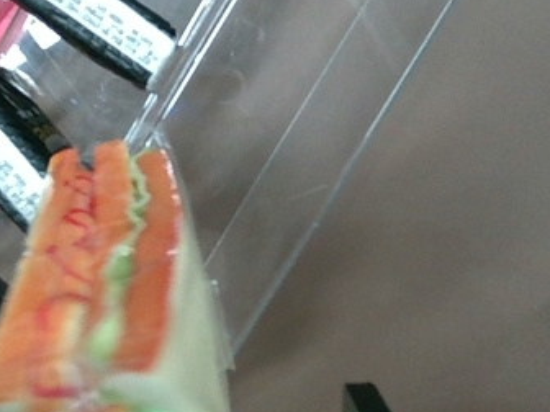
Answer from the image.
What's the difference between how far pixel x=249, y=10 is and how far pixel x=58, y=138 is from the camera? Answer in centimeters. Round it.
11
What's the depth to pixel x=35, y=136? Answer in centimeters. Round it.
25
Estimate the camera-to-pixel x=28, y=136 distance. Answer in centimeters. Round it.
24
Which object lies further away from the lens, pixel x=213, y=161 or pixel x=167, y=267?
pixel x=213, y=161
